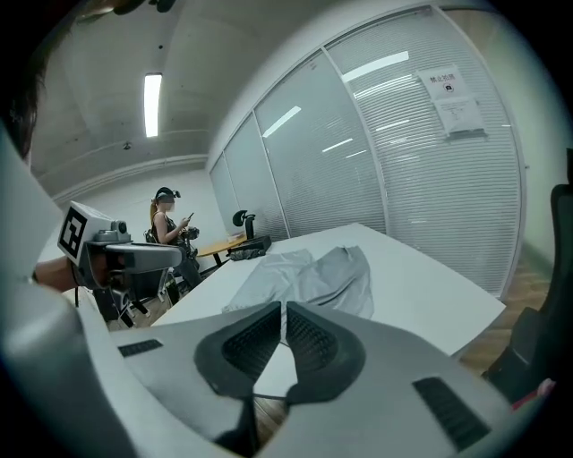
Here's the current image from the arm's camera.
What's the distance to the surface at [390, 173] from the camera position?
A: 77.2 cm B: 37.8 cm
A
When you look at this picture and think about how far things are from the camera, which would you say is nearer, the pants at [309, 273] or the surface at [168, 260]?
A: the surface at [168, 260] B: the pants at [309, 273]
A
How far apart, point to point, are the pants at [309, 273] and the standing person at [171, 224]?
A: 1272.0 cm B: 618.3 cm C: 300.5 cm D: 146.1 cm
D
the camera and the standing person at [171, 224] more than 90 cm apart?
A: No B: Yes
B
